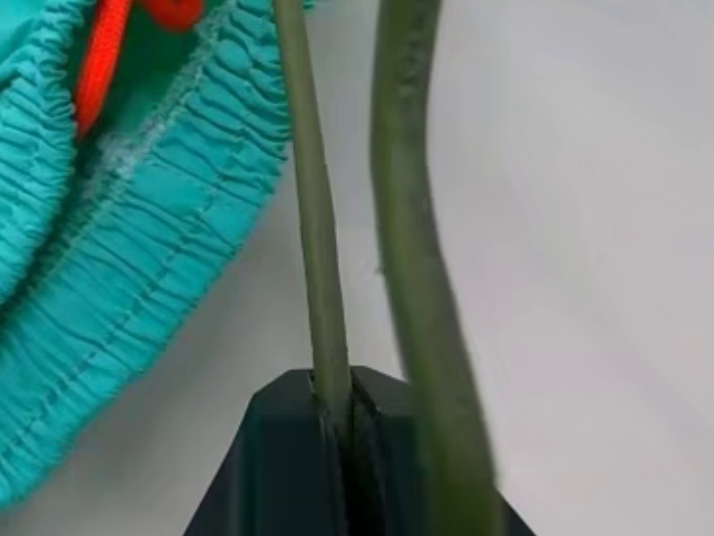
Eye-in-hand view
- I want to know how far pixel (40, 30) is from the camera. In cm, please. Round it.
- Estimated at 10 centimetres.
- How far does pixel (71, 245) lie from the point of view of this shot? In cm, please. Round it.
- About 10 centimetres.
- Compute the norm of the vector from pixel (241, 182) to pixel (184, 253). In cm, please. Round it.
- 1 centimetre
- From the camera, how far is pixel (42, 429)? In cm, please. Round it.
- It's about 9 centimetres away.
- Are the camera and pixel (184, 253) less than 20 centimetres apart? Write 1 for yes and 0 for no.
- 1
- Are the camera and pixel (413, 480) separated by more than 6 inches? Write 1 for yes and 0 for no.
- 0
